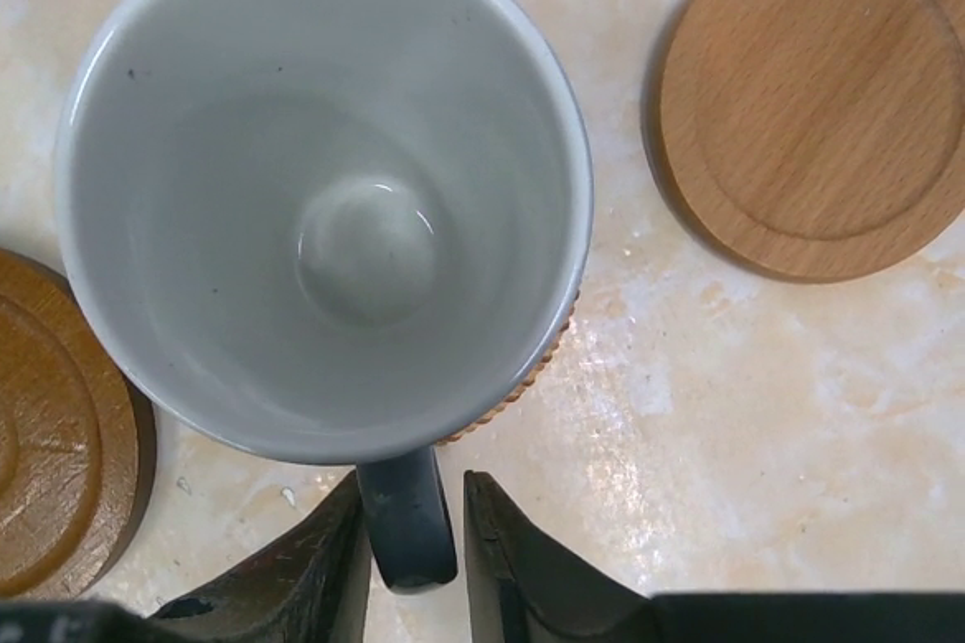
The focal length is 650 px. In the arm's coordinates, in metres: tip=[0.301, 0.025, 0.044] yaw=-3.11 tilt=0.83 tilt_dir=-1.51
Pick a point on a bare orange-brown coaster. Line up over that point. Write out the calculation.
Bare orange-brown coaster: at (32, 441)
Spot straight below the gripper: (420, 488)
Gap right in the image ~ -0.106 m
Gap up in the image ~ 0.007 m
Image right, in the arm's axes = (cos(yaw), sin(yaw)) = (cos(-3.11), sin(-3.11)) = (-1.000, -0.032)
Image up, in the arm's axes = (-sin(yaw), cos(yaw)) = (0.032, -1.000)
Move = gap right * image right + gap up * image up = -0.106 * (-1.000, -0.032) + 0.007 * (0.032, -1.000) = (0.106, -0.004) m
New position = tip + move = (0.301, 0.025) + (0.106, -0.004) = (0.407, 0.021) m
Length of the move = sqrt(0.106**2 + (-0.004)**2) = 0.106 m
Lined up already (within 0.02 m)? 0.106 >= 0.02, so no
